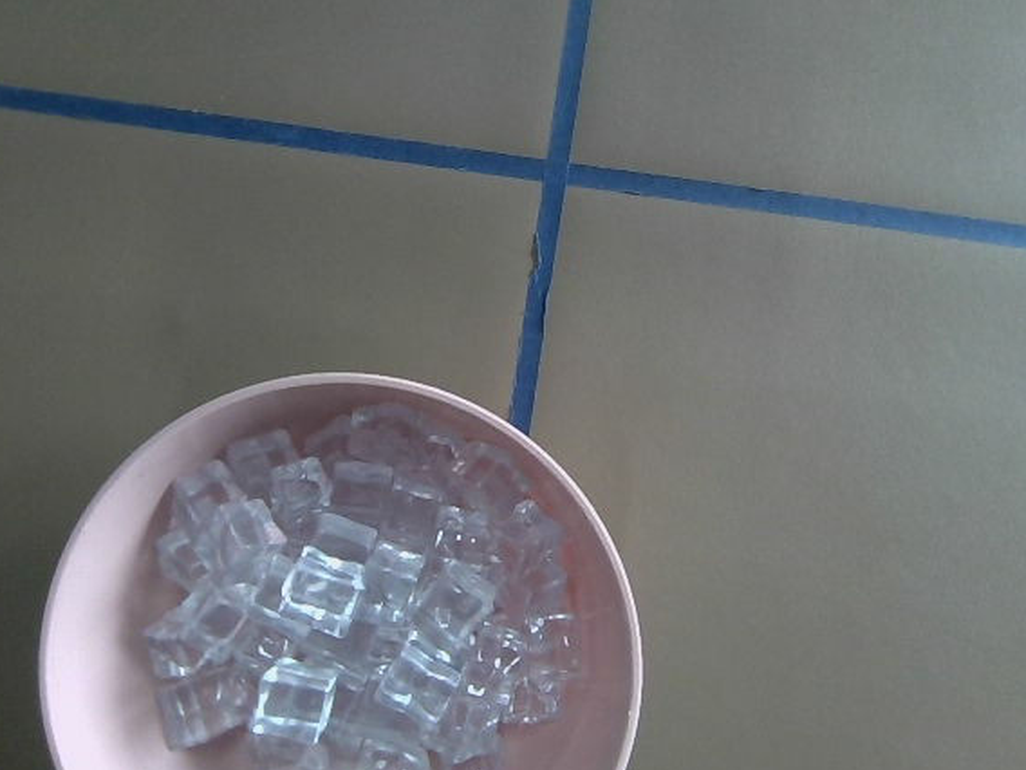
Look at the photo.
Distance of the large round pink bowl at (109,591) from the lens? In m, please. 0.308 meters.
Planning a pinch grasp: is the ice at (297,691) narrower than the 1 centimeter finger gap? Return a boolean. False
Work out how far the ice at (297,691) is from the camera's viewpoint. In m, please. 0.316 meters.
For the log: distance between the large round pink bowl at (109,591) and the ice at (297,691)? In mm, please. 79 millimeters.
